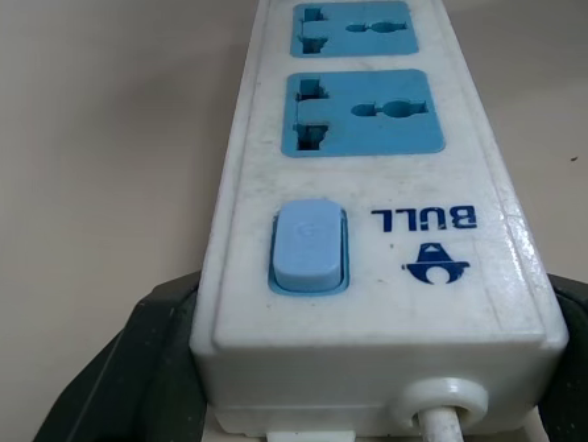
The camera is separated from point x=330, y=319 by 3 inches.
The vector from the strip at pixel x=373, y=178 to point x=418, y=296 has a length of 1 inch.
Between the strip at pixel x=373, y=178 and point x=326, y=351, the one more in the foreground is point x=326, y=351.
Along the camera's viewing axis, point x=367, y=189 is 4 inches out.
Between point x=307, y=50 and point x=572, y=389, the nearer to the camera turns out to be point x=572, y=389.
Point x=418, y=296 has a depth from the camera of 3 inches.
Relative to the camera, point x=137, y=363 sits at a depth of 3 inches.
